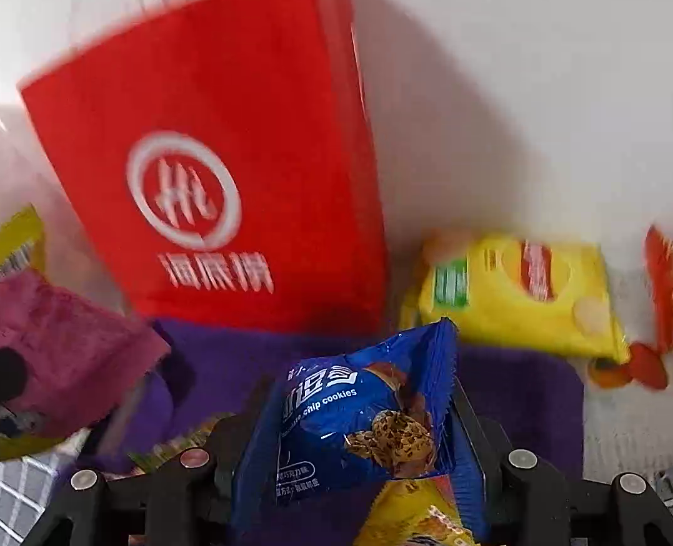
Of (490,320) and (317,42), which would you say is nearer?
(317,42)

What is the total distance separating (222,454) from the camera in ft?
0.258

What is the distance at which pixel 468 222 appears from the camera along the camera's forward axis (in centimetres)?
33.0

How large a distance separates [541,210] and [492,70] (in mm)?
136

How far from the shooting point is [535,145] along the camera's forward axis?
10.57 inches

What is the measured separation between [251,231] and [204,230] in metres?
0.036

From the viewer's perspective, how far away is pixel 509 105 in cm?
25.2

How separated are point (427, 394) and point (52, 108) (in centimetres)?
27.7

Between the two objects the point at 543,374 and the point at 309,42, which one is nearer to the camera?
the point at 309,42

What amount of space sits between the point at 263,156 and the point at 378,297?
137 mm

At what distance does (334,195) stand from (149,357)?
12.5cm

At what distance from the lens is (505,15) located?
205mm

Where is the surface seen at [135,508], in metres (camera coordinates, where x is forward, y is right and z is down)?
(0.063, -0.044, 0.049)

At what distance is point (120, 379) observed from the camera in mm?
143

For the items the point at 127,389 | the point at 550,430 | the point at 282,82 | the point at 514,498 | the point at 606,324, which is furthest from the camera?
the point at 606,324

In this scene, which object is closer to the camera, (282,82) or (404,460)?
(404,460)

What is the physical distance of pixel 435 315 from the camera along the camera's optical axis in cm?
27.0

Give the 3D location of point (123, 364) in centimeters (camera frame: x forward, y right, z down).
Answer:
(14.5, -9.2, 3.8)

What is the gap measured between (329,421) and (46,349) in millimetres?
113

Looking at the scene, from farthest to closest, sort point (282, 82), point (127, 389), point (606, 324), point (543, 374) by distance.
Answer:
point (606, 324), point (543, 374), point (282, 82), point (127, 389)

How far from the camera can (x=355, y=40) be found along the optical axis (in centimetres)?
23.8

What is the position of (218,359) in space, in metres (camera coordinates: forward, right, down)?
(0.305, -0.099, 0.071)

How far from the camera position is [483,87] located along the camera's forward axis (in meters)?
0.248
